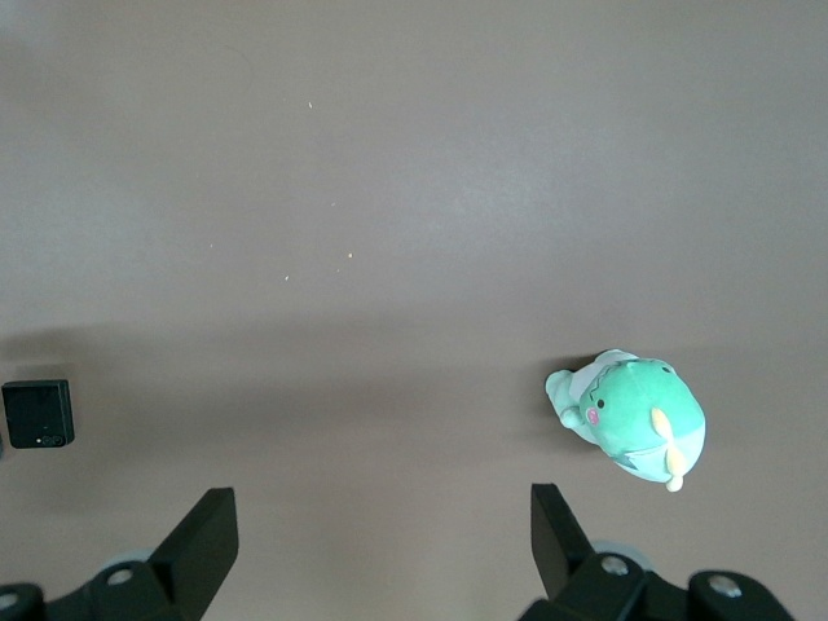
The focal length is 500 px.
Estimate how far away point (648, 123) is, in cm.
57.1
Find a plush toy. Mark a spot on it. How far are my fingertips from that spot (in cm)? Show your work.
Where the fingertips would meet: at (384, 494), depth ≈ 16.4 cm
Plush toy: at (628, 404), depth ≈ 44.0 cm
Forward = object depth - fingertip depth = 44.0 - 16.4 = 27.6 cm
Right of the fingertips ≈ 19.7 cm
Down from the fingertips ≈ 2.1 cm
Distance = sqrt(forward^2 + right^2 + down^2) = sqrt(27.6^2 + 19.7^2 + 2.1^2) = 34.0 cm
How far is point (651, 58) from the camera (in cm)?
56.1
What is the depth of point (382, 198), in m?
0.588
